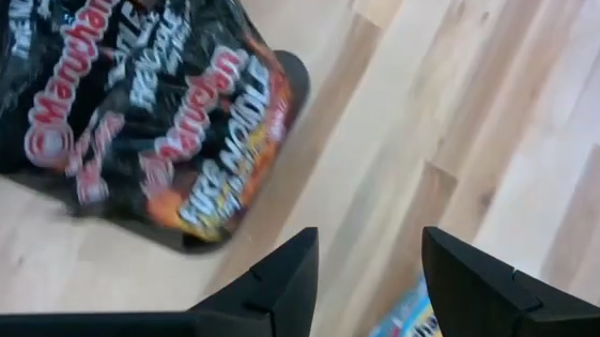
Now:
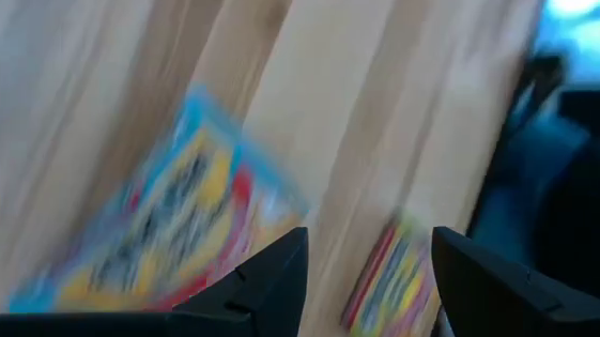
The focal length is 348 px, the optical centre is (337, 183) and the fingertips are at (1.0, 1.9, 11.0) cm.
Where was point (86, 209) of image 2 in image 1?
[360, 330]
